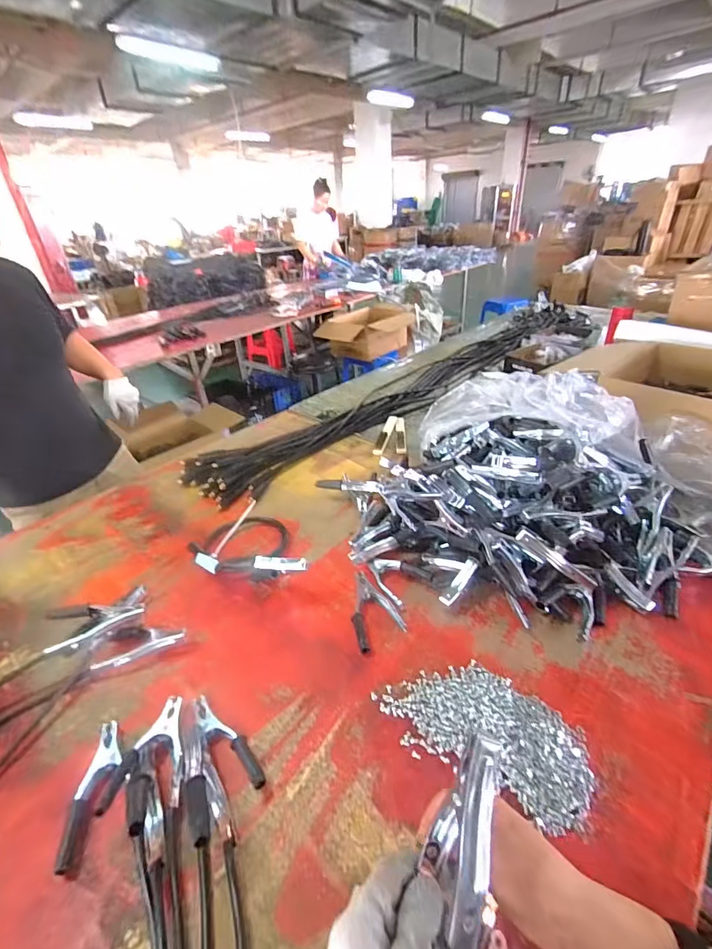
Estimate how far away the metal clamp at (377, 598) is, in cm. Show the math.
Edges: (364, 572), (364, 655)
Real size ≈ 13.6 cm
Size in pixels = 655 - 572 = 83 px
Focal length ≈ 410 px
Depth = focal length · real size / size in pixels = 410 · 13.6 / 83 = 67.2 cm
